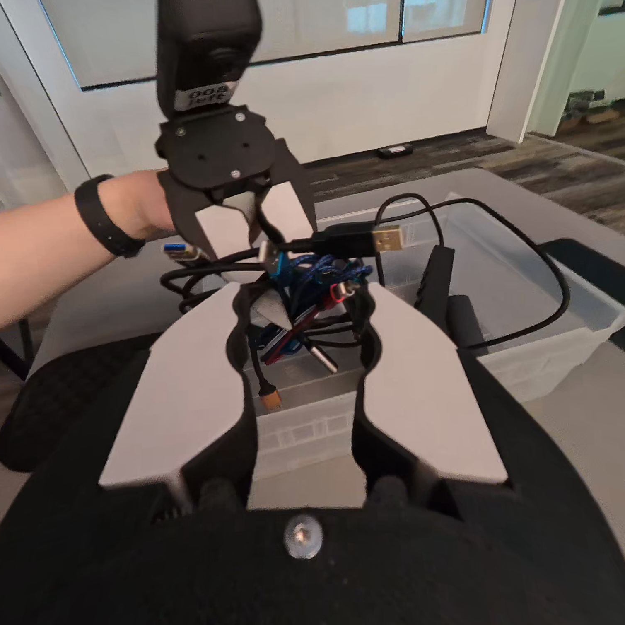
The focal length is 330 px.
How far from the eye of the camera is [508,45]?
262.1 cm

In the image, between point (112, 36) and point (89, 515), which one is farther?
point (112, 36)

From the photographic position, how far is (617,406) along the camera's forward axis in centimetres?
28.2

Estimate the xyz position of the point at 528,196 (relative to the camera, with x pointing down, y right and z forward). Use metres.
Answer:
(-0.196, 0.360, 0.559)

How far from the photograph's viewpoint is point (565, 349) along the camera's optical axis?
22.6 cm

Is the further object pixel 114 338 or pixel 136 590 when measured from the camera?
pixel 114 338

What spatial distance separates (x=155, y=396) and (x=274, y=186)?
175 millimetres

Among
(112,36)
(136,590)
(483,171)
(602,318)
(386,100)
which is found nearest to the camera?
(136,590)

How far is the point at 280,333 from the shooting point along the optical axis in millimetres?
226

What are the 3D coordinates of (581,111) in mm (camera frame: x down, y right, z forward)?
(-1805, 2402, 2972)

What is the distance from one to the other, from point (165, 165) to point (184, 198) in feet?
8.67

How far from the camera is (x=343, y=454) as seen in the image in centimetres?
27.1

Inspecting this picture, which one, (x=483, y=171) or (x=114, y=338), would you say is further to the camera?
(x=483, y=171)

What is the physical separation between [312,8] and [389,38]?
0.62 meters

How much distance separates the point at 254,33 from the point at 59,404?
0.34 meters

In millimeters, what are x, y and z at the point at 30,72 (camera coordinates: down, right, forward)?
(-1409, -1661, 1892)

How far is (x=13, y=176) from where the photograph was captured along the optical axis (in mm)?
1988

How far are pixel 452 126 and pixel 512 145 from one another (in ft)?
1.73

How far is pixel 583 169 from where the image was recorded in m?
2.32

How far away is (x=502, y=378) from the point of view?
0.769 feet

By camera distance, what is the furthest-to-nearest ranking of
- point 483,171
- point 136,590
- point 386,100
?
1. point 386,100
2. point 483,171
3. point 136,590

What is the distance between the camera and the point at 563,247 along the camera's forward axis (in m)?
0.45

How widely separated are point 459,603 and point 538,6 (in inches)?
140.05
